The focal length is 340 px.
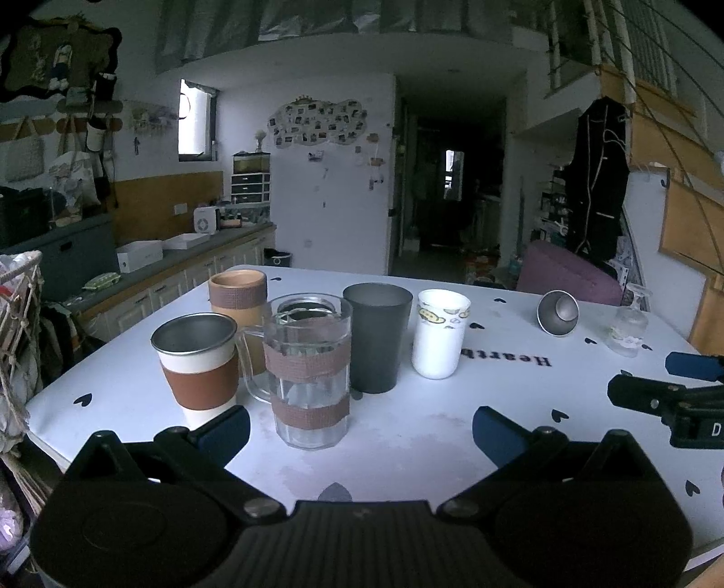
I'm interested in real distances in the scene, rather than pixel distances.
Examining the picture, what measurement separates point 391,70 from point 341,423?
2.864m

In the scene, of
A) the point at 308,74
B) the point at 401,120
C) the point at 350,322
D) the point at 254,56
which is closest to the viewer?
the point at 350,322

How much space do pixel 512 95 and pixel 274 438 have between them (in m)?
3.063

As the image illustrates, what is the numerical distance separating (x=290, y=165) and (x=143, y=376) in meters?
2.848

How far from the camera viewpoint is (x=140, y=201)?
1.899 metres

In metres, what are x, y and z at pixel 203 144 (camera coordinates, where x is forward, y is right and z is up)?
(2.578, -1.488, 1.748)

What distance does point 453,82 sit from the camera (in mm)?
2266

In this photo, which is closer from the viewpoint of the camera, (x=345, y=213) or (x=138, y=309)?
(x=138, y=309)

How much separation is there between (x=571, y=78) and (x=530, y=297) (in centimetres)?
129.4

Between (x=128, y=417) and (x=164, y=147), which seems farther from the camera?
(x=164, y=147)

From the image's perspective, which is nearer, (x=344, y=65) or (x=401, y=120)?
(x=344, y=65)

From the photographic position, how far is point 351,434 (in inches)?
12.33

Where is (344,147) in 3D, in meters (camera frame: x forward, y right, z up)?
(2.601, -0.152, 1.572)

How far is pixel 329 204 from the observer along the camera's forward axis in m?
2.839

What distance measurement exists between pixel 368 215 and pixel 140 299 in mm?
2002

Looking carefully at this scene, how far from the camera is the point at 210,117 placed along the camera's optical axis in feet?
8.282

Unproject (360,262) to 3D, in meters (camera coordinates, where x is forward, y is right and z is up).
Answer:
(3.017, -0.013, 0.609)

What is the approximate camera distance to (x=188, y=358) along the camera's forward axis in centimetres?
24.6

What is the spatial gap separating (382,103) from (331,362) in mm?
2874

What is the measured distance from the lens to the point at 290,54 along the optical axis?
1764mm

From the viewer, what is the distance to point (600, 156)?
87.9cm

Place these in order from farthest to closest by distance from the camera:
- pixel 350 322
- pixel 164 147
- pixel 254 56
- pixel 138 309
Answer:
pixel 164 147 > pixel 254 56 > pixel 138 309 > pixel 350 322

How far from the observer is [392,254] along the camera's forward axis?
3.375 meters
